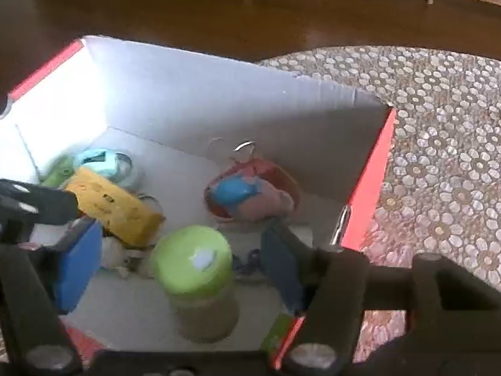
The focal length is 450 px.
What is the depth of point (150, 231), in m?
0.328
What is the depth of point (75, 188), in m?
0.337
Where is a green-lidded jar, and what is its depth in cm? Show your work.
Location: (193, 257)
Opposite edges: (168, 298), (232, 269)
Size in the image = √((232 - 168)² + (298 - 269)²) = 70 px
Real size ≈ 3.9 cm
Distance = focal length · real size / size in the image = 450 · 3.9 / 70 = 25.1 cm
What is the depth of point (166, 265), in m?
0.238
